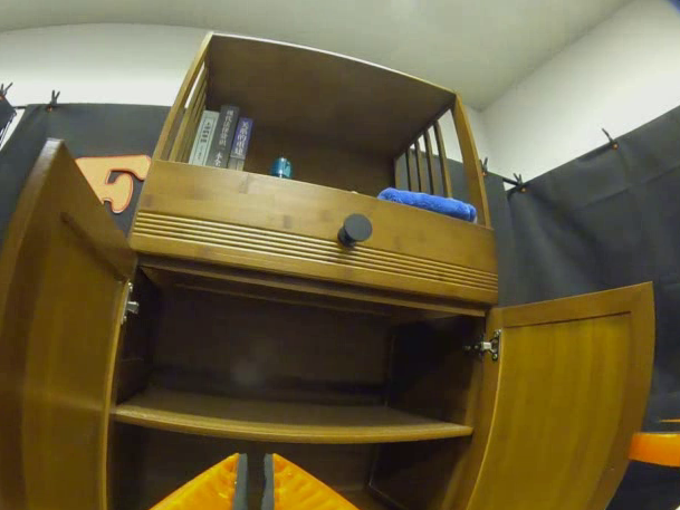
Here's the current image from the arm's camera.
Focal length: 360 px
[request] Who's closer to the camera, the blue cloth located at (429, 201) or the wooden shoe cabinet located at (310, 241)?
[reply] the wooden shoe cabinet
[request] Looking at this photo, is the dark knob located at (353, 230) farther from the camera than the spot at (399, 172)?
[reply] no
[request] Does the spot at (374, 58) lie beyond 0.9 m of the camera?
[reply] yes
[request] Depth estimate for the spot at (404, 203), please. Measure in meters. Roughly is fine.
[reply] 0.58 m
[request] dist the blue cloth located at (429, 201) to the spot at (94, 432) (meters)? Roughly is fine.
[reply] 0.60 m
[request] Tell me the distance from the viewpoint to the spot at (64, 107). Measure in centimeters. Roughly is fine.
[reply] 89 cm
